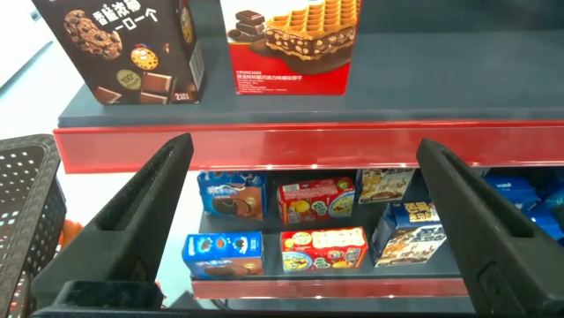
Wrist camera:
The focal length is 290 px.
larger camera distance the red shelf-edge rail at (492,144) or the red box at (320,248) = red box
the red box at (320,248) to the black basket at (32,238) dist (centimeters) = 37
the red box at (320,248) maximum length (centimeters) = 14
